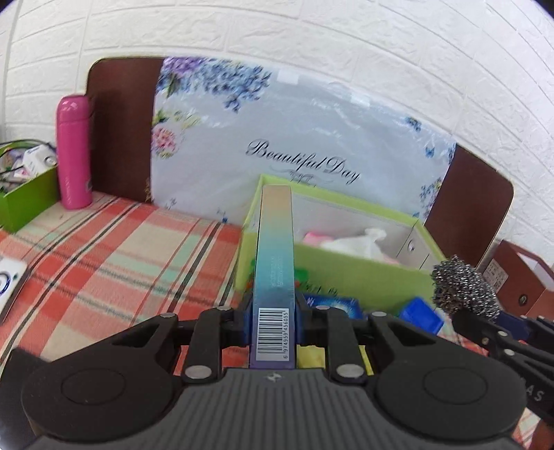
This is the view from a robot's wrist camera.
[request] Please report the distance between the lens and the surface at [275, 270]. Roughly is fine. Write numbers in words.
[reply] thirteen centimetres
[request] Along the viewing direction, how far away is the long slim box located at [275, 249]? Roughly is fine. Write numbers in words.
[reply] fourteen centimetres
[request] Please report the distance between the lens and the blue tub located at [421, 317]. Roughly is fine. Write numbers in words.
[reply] twenty-five centimetres
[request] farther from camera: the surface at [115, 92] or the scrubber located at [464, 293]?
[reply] the surface at [115, 92]
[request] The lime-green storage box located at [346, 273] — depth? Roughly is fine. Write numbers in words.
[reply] twenty-seven centimetres
